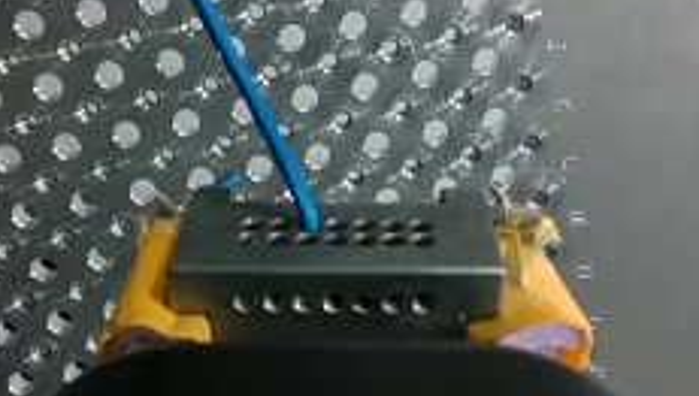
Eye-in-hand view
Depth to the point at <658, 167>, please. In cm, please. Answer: 33.4 cm.
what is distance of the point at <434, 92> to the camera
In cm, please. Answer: 32.4 cm.
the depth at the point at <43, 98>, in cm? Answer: 30.0 cm.
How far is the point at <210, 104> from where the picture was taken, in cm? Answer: 31.0 cm.
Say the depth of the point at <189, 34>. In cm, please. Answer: 30.0 cm.
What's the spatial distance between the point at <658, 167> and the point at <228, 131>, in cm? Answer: 15.6 cm.
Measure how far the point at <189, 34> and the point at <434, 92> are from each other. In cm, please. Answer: 8.8 cm.
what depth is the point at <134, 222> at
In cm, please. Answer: 31.5 cm.
